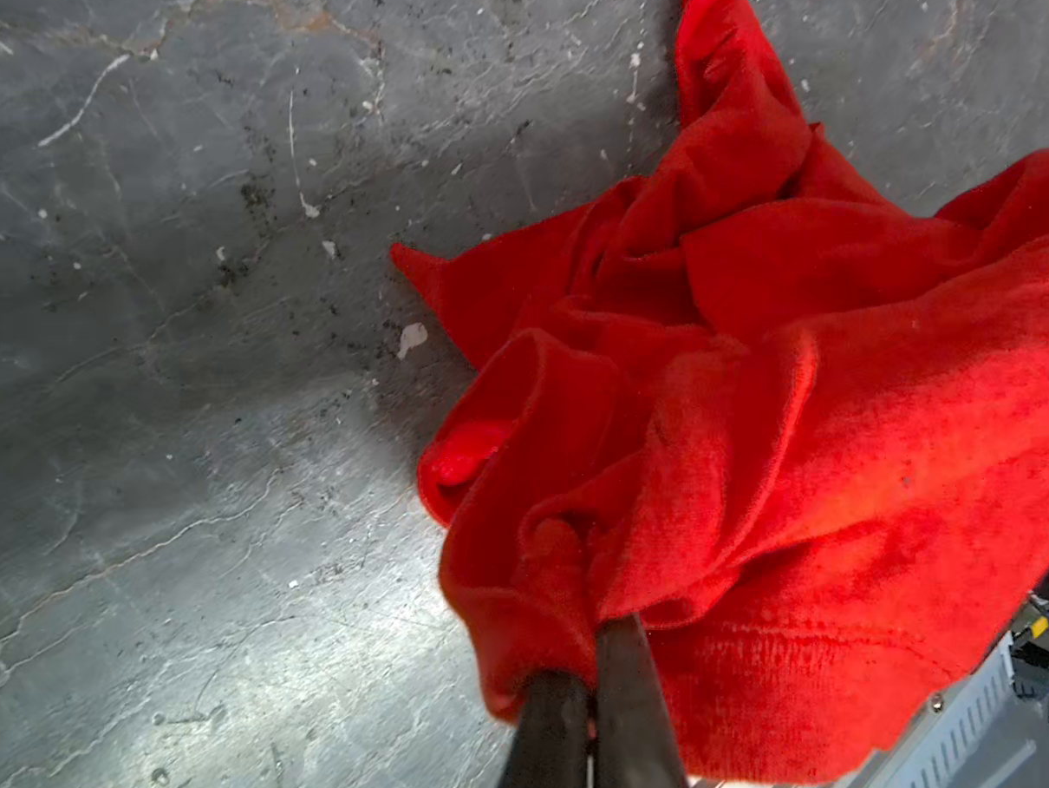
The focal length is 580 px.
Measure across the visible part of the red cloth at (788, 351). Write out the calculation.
Real size: about 17.6 cm
Edge pixels: (607, 191), (1041, 575)
Size in the image = sqrt((1041 - 607)^2 + (575 - 191)^2) = 579 px
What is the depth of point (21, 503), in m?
0.149
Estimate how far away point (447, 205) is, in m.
0.214
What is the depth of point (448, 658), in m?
0.201
